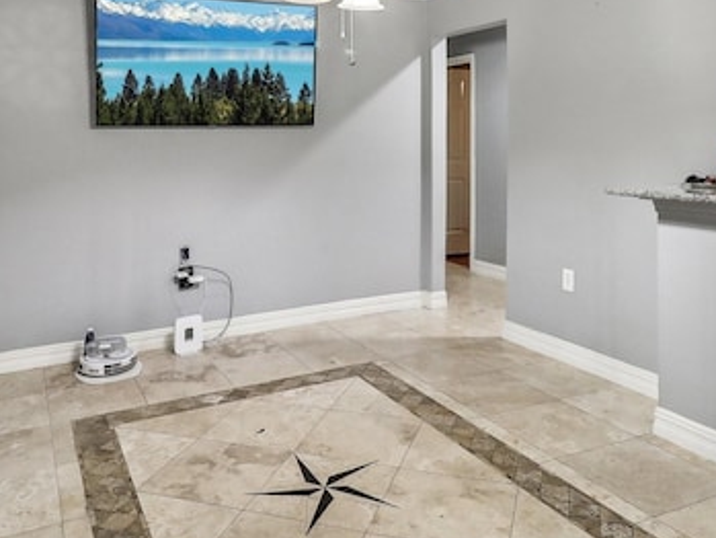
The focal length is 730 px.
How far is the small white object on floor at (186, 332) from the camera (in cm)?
434.8
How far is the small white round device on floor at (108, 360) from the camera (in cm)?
395.5
